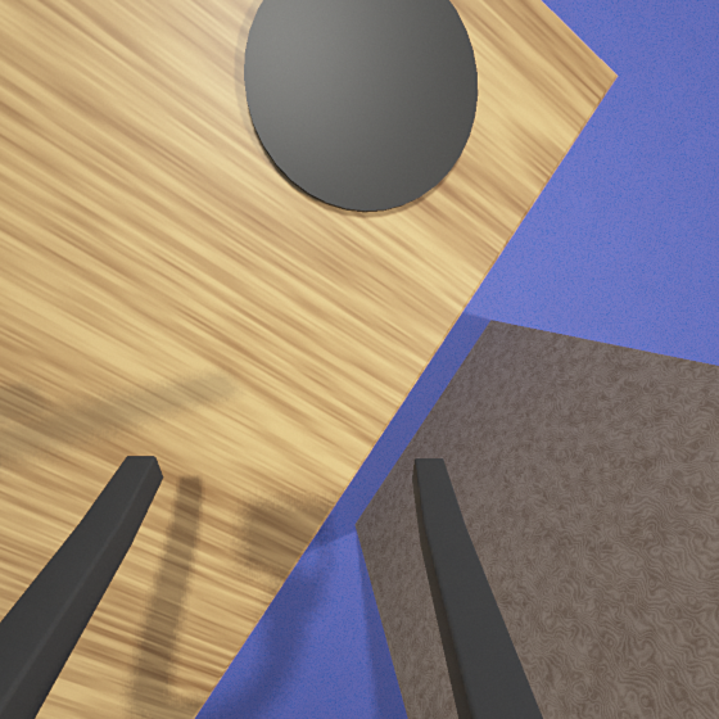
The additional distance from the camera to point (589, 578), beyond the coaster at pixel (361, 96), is 263 millimeters.
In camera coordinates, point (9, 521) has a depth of 176 millimeters.
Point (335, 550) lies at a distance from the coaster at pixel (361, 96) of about 952 millimeters.
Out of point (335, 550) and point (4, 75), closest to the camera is point (4, 75).
